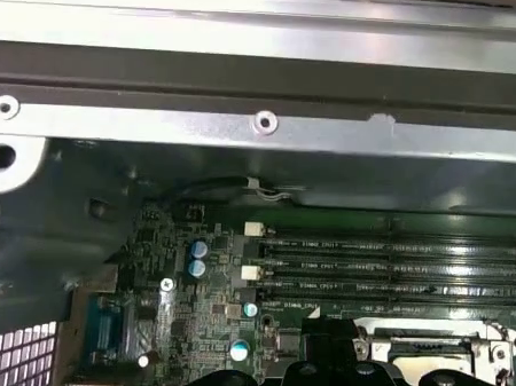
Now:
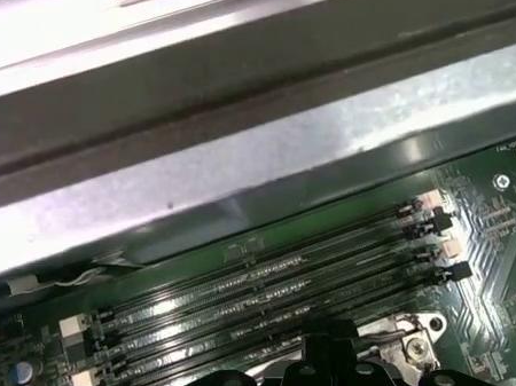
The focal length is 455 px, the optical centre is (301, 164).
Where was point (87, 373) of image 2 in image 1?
[255, 268]
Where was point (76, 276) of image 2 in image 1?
[274, 194]
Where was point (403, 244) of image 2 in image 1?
[513, 269]
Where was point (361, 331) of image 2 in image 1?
[459, 323]
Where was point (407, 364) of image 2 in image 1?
[489, 364]
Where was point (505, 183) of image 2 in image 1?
out of view
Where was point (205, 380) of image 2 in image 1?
on the gripper
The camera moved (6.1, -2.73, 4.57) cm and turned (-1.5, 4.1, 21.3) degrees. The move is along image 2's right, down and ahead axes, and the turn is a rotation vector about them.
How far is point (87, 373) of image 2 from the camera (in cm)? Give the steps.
In image 1: (255, 268)
Lens distortion: small
With the camera's turn undone = (255, 268) rotated by (1.5, -4.1, -21.3) degrees = (262, 272)
Parallax in x = 262 − 87 = 175 px
Pixels from centre = 262 − 301 = -39 px
Depth = (focal length × move right − pixels from centre × move ahead) / parallax = (455 × 6.1 − (-39) × 4.57) / 175 = (2775.5 − (-178.23)) / 175 = 2953.73 / 175 = 16.9 cm
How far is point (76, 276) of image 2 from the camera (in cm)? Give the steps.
In image 1: (274, 194)
Lens distortion: small
With the camera's turn undone = (274, 194) rotated by (1.5, -4.1, -21.3) degrees = (253, 196)
Parallax in x = 253 − 76 = 177 px
Pixels from centre = 253 − 301 = -48 px
Depth = (focal length × move right − pixels from centre × move ahead) / parallax = (455 × 6.1 − (-48) × 4.57) / 177 = (2775.5 − (-219.36)) / 177 = 2994.86 / 177 = 16.9 cm
